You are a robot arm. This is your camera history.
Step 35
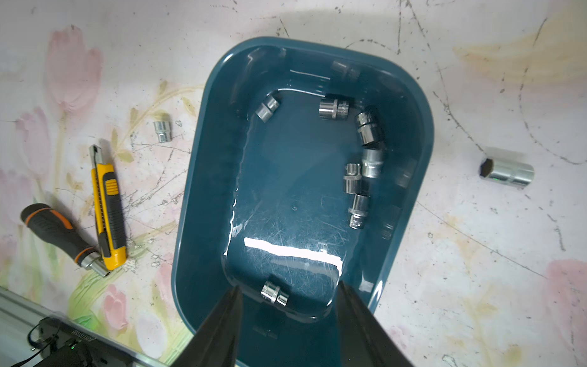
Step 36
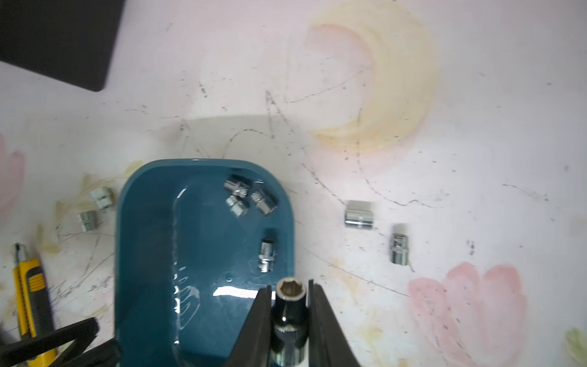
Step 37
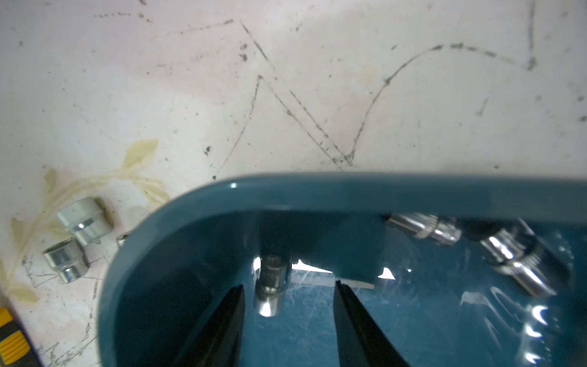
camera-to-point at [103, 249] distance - 0.139 m
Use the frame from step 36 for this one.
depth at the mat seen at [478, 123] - 0.211 m
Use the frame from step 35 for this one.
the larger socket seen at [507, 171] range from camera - 0.164 m
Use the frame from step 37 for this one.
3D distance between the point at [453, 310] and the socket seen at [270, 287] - 0.087 m
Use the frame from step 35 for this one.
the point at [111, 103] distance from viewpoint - 0.271 m
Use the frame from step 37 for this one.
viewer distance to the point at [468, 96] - 0.086 m
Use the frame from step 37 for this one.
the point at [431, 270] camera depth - 0.100 m
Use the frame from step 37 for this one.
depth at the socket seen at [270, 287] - 0.113 m
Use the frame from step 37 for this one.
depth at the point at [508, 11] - 0.079 m
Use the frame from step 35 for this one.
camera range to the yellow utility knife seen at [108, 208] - 0.273 m
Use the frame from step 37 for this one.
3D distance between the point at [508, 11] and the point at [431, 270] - 0.099 m
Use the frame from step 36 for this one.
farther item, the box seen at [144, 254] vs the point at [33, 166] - the point at [33, 166]
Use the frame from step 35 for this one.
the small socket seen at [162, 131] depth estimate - 0.242 m
